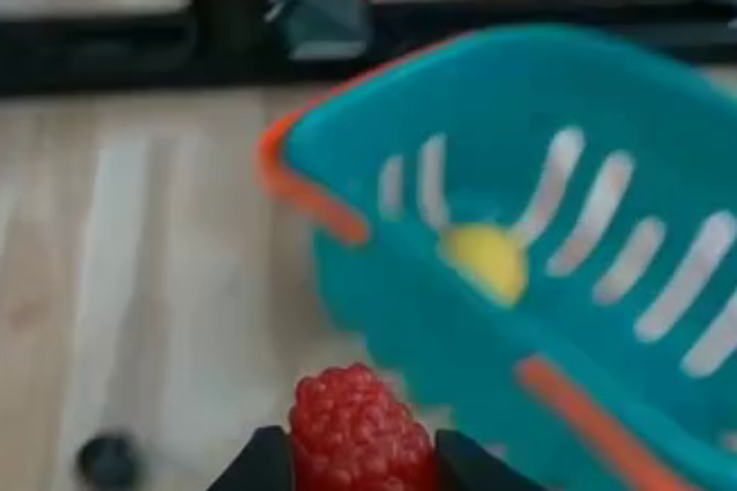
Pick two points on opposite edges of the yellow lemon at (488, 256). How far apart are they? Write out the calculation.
Actual span: about 4.1 cm
Edge pixels: (454, 227), (525, 287)
Span in pixels = sqrt((525 - 454)^2 + (287 - 227)^2) = 93 px
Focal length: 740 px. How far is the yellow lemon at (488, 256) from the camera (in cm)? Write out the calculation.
Distance = focal length * actual span / span in pixels = 740 * 4.1 / 93 = 32.6 cm
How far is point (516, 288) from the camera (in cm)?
32.8
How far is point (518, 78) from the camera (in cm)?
33.9
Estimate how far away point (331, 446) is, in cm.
10.2
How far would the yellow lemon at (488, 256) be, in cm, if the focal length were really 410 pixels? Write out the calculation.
Distance = focal length * actual span / span in pixels = 410 * 4.1 / 93 = 18.1 cm
